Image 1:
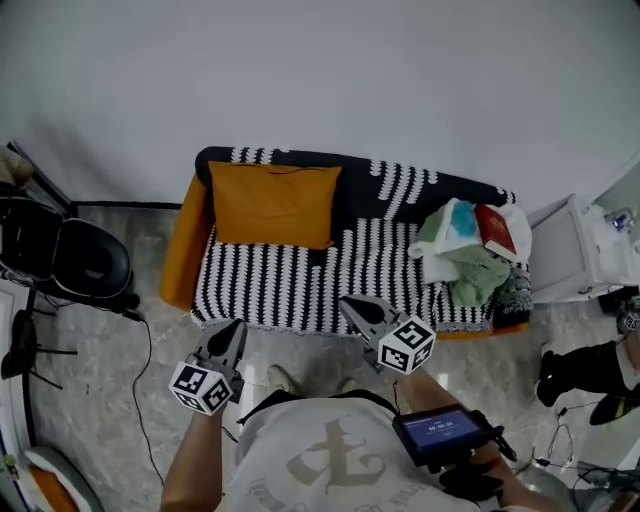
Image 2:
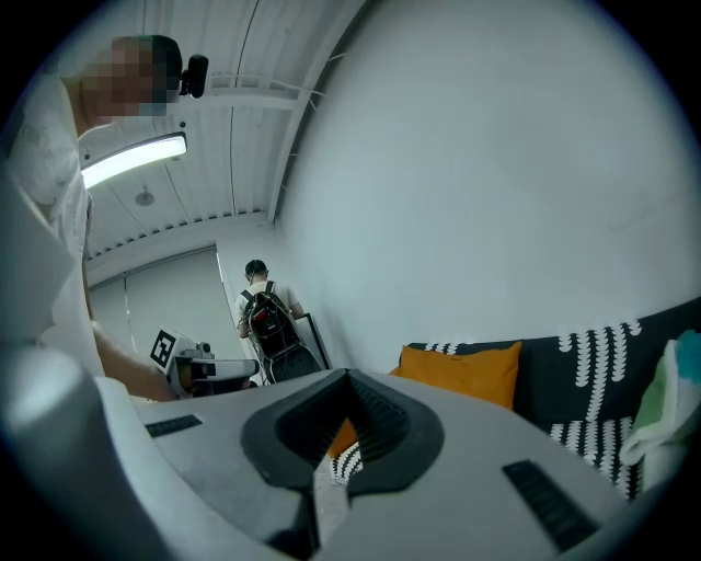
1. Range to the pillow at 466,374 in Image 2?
45.4 centimetres.
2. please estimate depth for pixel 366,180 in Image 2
88.8 centimetres.
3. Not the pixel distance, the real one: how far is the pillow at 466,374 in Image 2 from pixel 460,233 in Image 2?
51.9 centimetres.
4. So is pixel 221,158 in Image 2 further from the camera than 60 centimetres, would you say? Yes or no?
Yes.
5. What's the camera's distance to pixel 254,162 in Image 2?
151.0 centimetres.
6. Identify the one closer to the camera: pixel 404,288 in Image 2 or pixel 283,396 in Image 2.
Pixel 283,396 in Image 2.
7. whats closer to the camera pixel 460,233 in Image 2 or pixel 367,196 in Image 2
Pixel 460,233 in Image 2.
